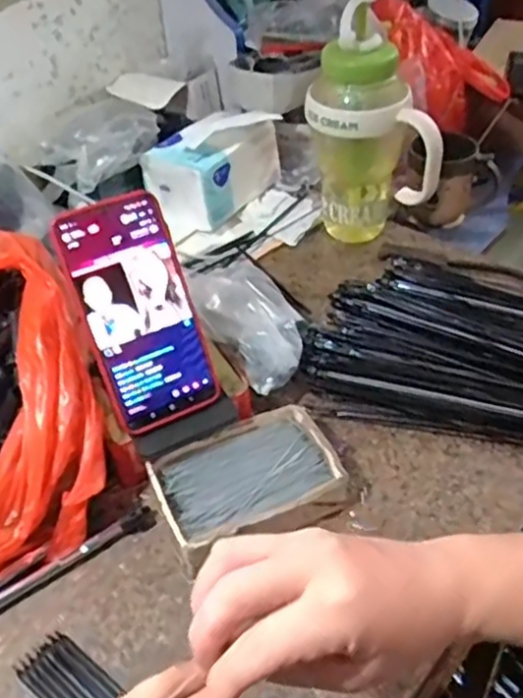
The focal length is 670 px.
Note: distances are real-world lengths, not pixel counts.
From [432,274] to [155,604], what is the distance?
0.412m

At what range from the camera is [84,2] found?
30.70 inches

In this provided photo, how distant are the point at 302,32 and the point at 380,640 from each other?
2.411 ft

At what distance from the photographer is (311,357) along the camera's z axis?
0.588 m

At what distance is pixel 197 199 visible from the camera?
0.725 meters

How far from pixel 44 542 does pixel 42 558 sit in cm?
1.1

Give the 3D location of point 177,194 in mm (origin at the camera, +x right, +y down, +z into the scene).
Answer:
(-93, -172, 742)

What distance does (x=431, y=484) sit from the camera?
519 millimetres

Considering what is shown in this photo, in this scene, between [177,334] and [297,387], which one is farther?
[297,387]

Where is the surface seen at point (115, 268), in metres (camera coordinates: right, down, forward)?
(-0.103, -0.057, 0.473)

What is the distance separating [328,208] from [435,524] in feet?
1.276

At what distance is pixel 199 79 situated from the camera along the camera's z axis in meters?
0.833

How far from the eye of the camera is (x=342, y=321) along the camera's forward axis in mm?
623

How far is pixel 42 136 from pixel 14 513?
523 mm

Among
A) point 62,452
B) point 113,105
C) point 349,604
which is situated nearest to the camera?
point 349,604

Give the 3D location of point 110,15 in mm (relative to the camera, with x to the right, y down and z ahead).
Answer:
(-185, -409, 811)

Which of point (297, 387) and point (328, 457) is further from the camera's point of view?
point (297, 387)

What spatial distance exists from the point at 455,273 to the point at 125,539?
41.7 centimetres

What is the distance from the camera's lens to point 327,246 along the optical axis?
77.2cm

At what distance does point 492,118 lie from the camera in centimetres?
91.1

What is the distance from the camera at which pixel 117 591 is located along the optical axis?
1.547ft

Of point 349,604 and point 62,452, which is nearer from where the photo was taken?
point 349,604

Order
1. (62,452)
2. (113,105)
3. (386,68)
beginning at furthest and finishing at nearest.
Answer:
(113,105) → (386,68) → (62,452)
